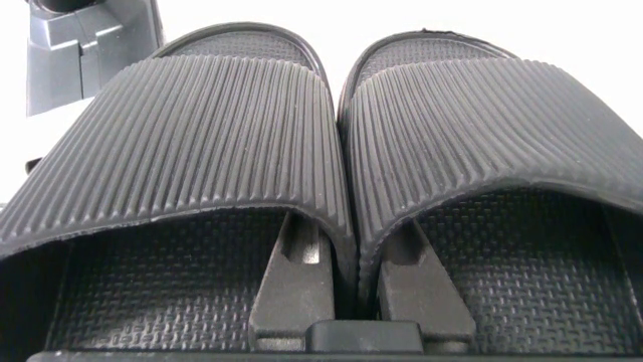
### Check whether the distance from the camera to the point at [304, 56] is below 23 centimetres. (Y/N)
Y

### Check whether the distance from the camera to the point at [437, 44] is below 8 centimetres. (Y/N)
N

### The point at [304, 56] to the point at [437, 44], how far?
6.8 centimetres

